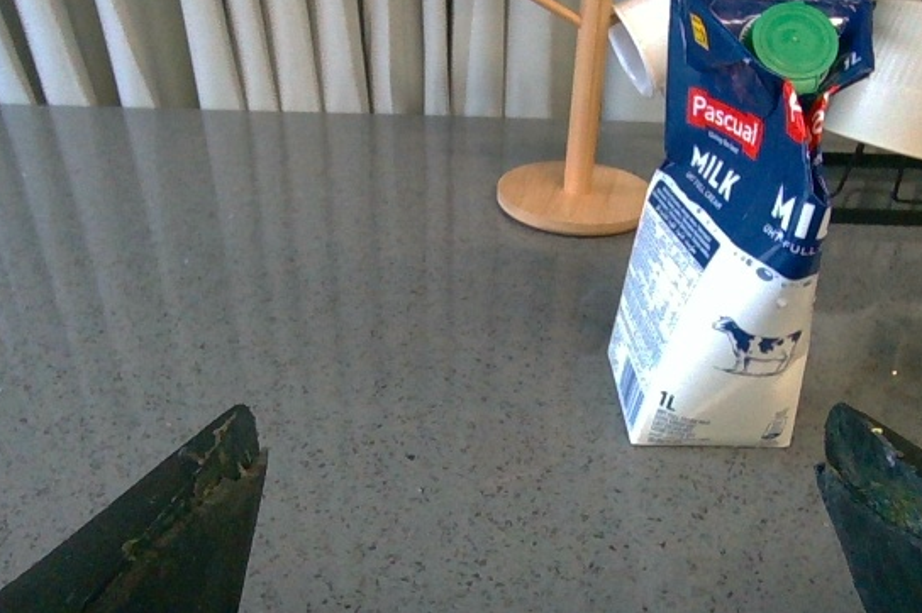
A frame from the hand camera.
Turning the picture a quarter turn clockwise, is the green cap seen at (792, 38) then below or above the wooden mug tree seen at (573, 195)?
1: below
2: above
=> 1: below
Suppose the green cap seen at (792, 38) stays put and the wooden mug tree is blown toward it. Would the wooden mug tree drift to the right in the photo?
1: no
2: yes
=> 2: yes
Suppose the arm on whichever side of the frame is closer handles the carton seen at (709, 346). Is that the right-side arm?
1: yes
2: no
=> 1: yes
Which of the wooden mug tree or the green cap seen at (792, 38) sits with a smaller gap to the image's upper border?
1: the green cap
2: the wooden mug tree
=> 1: the green cap
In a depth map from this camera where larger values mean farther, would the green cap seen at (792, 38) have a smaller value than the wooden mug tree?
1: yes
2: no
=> 1: yes
